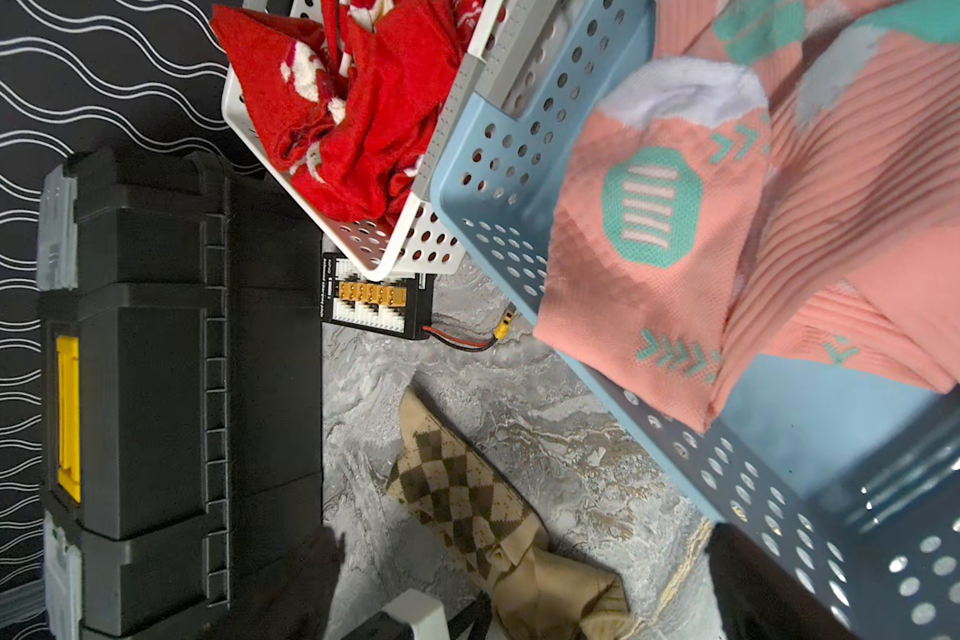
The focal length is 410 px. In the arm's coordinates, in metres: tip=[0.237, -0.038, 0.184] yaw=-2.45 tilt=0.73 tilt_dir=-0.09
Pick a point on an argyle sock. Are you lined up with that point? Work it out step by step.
Argyle sock: at (469, 503)
Going straight down, the gripper lands at: (648, 453)
Error right in the picture ≈ -0.162 m
Error up in the picture ≈ -0.078 m
Picture right, in the arm's axes = (cos(yaw), sin(yaw)) = (cos(-2.45), sin(-2.45)) = (-0.770, -0.638)
Picture up, in the arm's axes = (-sin(yaw), cos(yaw)) = (0.638, -0.770)
Move = error right × picture right + error up × picture up = -0.162 × (-0.770, -0.638) + (-0.078) × (0.638, -0.770) = (0.075, 0.163) m
Target = tip + move = (0.237, -0.038) + (0.075, 0.163) = (0.312, 0.125) m
Length of the move = √(0.075² + 0.163²) = 0.179 m
Lined up (within 0.02 m)? 0.179 ≥ 0.02, so no
